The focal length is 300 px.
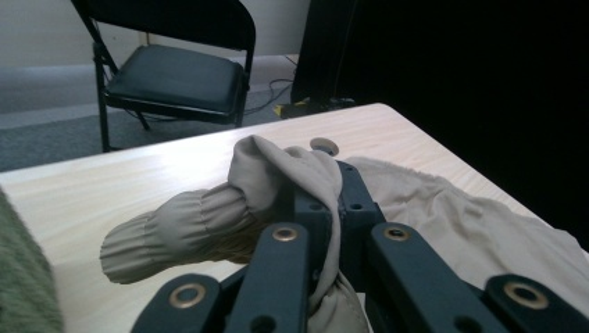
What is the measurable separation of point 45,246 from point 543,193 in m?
1.25

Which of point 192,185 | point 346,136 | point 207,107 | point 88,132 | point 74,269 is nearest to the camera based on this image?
point 74,269

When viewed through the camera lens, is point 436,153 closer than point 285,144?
No

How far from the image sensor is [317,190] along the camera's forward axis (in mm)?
88

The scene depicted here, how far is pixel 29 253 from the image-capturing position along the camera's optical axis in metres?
0.22

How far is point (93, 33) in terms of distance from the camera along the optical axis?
821 millimetres

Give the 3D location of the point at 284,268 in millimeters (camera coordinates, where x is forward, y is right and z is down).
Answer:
(61, -2, 20)

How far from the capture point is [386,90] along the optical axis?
1.42 m

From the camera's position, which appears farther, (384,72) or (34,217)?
(384,72)

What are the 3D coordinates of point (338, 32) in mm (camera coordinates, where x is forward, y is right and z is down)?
(1429, 206, -638)

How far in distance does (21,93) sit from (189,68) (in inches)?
37.92

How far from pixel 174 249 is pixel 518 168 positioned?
1216 millimetres

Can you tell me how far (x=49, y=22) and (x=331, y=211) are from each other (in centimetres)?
149.3

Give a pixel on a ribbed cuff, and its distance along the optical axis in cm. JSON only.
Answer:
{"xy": [172, 225], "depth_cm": 9.8}

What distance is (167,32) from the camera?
80.6cm

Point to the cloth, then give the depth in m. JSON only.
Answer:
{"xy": [306, 167], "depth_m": 0.095}

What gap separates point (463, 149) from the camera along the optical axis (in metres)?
1.16

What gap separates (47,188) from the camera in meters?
0.33

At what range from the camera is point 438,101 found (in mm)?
1207
